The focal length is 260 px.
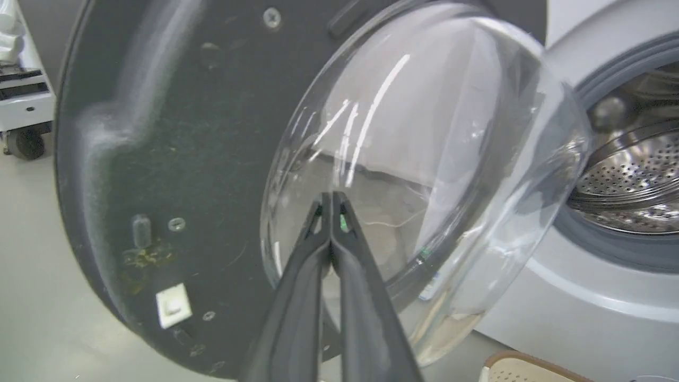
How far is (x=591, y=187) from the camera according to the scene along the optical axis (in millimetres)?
381

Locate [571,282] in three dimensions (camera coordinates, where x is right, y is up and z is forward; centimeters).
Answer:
(41.0, -17.0, 43.3)

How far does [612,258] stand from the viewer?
391mm

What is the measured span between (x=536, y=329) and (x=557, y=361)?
9.0 cm

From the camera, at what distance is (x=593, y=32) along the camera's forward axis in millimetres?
301

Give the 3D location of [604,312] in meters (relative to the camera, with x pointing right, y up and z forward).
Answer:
(0.458, -0.217, 0.412)

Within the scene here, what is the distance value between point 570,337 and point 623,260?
19.1 centimetres

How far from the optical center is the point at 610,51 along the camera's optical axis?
30.1 cm

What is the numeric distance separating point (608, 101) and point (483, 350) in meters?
0.54

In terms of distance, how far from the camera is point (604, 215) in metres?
0.39

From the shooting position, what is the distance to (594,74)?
319mm

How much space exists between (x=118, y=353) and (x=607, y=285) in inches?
36.11

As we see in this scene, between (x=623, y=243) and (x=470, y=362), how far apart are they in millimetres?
373

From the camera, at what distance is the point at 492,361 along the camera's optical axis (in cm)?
42.9

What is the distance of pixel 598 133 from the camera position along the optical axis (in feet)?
1.14

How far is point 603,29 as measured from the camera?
0.971ft

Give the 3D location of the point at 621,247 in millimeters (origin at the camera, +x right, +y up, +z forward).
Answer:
(449, -98, 380)
